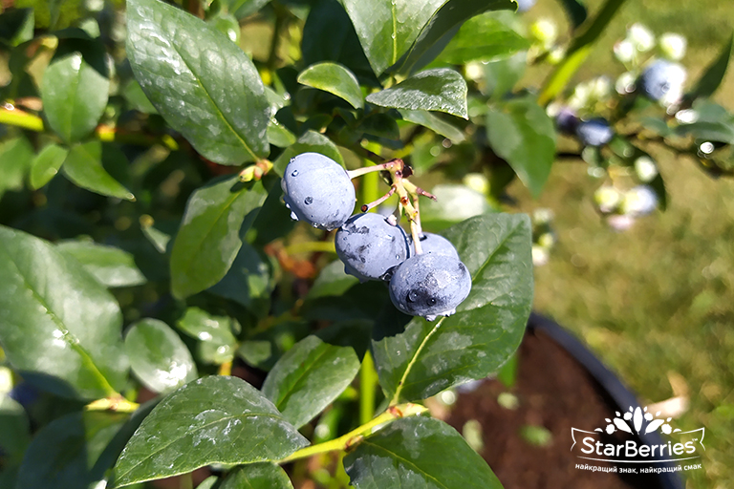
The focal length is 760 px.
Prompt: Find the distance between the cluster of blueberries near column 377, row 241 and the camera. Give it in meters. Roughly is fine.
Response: 0.14 meters.

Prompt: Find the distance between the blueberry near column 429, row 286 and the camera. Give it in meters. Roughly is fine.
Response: 0.14 meters.

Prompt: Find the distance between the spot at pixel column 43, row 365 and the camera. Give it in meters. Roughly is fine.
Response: 0.17 meters.

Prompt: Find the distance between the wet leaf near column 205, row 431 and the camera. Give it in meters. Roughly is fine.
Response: 0.14 meters.

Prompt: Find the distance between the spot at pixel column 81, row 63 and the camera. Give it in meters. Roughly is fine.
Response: 0.19 meters.

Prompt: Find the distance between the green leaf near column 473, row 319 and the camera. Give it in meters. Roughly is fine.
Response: 0.16 meters.

